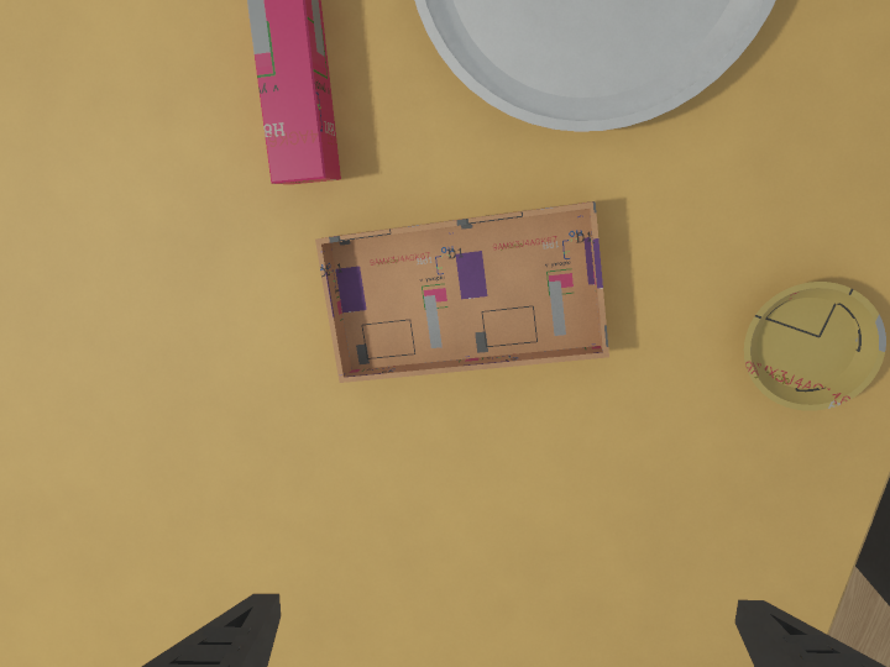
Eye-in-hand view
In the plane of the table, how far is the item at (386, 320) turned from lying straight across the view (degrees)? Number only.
8

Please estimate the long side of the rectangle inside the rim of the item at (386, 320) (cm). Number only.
11.6

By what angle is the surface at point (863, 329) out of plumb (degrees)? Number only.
36

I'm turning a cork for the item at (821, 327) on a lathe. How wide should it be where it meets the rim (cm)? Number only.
5.0

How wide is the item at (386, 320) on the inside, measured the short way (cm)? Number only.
6.1

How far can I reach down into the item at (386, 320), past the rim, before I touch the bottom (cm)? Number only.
1.4

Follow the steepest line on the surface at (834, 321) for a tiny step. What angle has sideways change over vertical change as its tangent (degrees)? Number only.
90

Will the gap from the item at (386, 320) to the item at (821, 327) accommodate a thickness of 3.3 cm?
Yes.

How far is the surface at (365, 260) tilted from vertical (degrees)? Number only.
90

